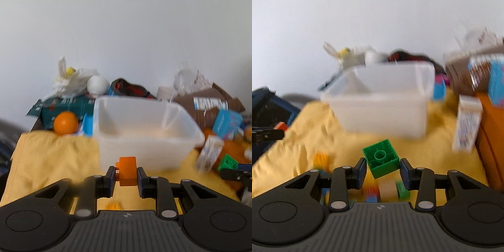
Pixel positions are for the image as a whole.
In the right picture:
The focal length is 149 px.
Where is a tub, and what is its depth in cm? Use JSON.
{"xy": [385, 104], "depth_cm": 30.0}
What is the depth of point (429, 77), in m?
0.319
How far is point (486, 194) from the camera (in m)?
0.055
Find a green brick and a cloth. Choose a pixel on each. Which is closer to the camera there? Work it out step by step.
Green brick: at (382, 158), depth ≈ 14.4 cm
Cloth: at (304, 144), depth ≈ 39.6 cm
Compare the depths: 14.4 < 39.6
Closer: green brick
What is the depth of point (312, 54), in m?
0.740
